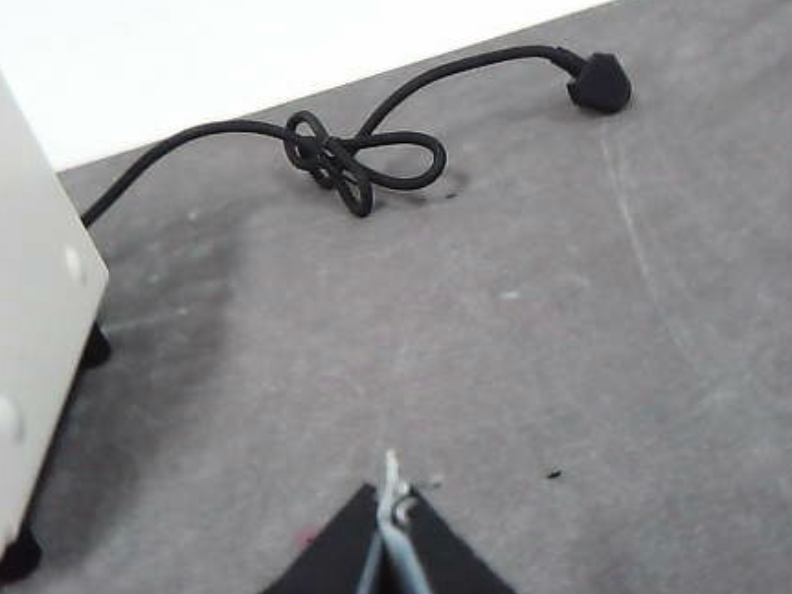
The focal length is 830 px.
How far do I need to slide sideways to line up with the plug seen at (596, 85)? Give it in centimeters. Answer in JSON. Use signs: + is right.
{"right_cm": 12.8}
